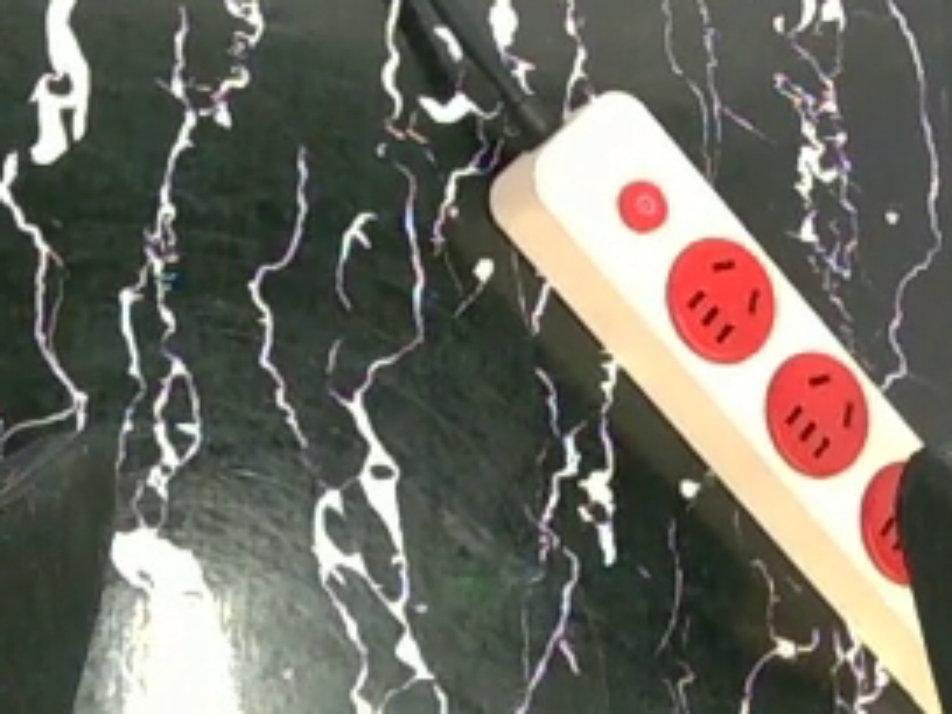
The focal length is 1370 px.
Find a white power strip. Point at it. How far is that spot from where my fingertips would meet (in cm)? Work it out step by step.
Where the fingertips would meet: at (509, 487), depth ≈ 14.9 cm
White power strip: at (628, 229), depth ≈ 38.1 cm
Forward = object depth − fingertip depth = 38.1 − 14.9 = 23.2 cm
Right of the fingertips ≈ 3.0 cm
Down from the fingertips ≈ -4.2 cm
Total distance = √(forward² + right² + down²) = √(23.2² + 3.0² + (-4.2)²) = 23.8 cm
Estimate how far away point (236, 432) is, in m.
0.352
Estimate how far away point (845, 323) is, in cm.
44.7
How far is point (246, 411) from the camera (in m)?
0.354
